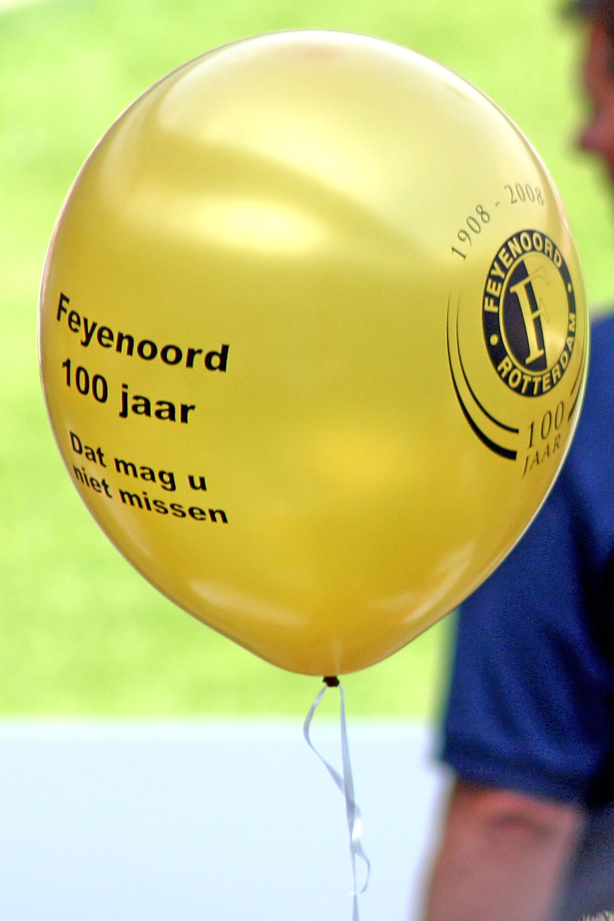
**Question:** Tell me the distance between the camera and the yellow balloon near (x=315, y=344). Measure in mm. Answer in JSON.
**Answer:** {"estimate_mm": 861}

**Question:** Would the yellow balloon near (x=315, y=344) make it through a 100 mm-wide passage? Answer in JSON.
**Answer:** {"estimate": false}

